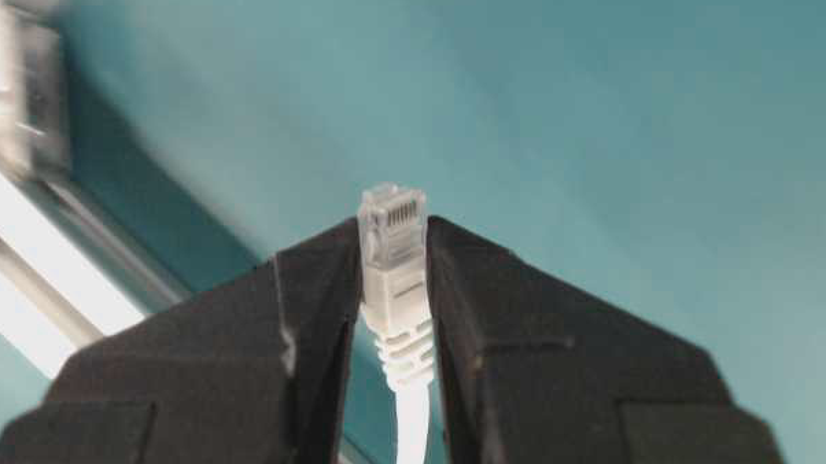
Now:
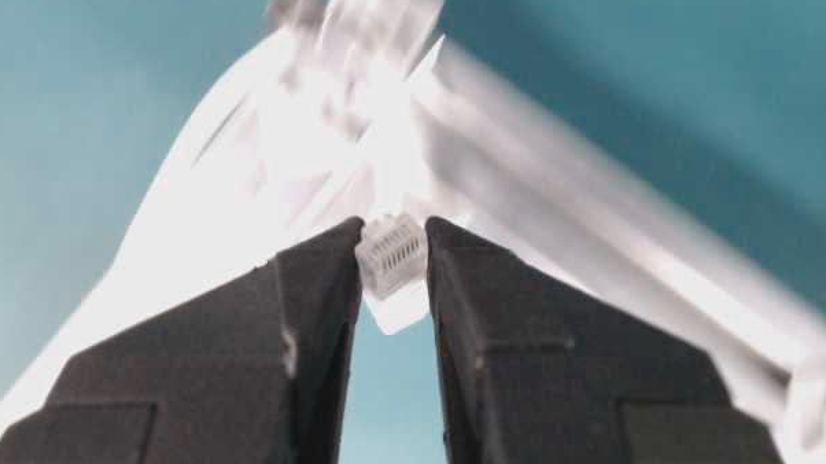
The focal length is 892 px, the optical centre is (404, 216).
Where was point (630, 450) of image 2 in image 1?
on the gripper
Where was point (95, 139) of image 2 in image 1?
out of view
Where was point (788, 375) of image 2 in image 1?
out of view
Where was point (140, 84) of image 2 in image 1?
out of view
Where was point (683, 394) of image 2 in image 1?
on the gripper
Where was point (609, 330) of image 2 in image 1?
on the gripper
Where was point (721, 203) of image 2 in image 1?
out of view
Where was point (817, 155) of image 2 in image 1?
out of view
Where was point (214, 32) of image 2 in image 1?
out of view
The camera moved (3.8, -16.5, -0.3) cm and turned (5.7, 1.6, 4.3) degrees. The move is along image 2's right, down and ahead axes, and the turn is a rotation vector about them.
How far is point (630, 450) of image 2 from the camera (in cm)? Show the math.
In image 1: it moves with the camera, so can't triangulate
Depth by eye ~ 7.4 cm
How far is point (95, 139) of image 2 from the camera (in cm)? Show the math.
In image 1: out of view, so can't triangulate
Depth by eye ~ 24.3 cm
